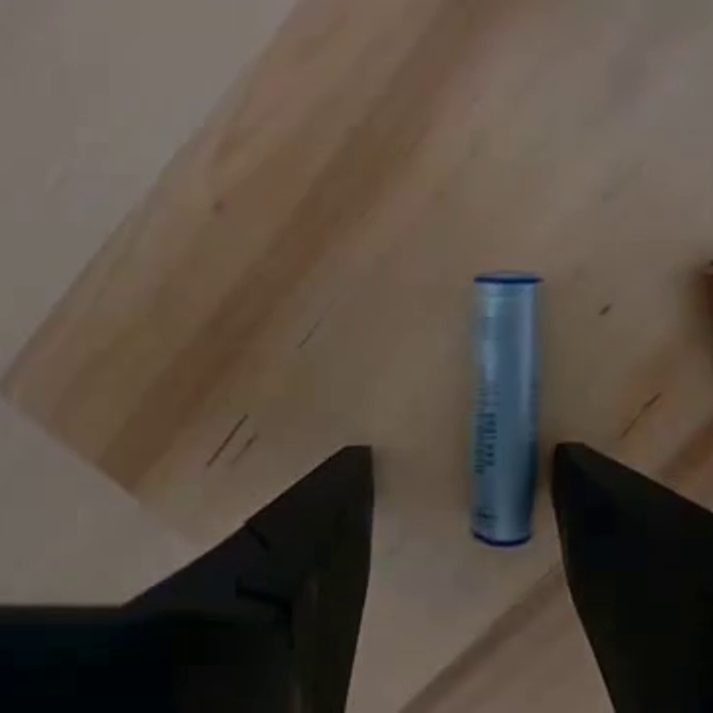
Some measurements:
For the TCP to aim directly at the blue-and-silver battery at (508, 405), the required in-plane correction is 0.3 inches to the right and 0.6 inches up.
